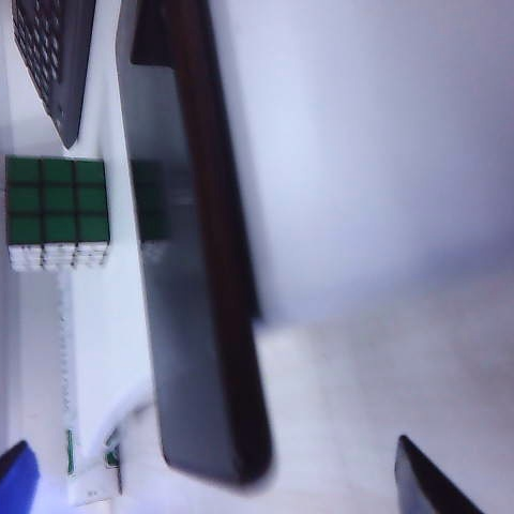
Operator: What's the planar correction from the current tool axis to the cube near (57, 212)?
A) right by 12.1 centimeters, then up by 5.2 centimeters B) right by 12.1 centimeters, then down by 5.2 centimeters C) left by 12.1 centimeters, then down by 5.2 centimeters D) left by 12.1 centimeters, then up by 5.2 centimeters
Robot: C
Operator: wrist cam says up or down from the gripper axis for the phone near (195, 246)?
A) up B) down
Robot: A
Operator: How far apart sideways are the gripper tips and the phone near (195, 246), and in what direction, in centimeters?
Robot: left by 0.7 centimeters
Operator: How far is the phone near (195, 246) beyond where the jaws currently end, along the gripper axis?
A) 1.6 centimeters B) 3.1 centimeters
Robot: B
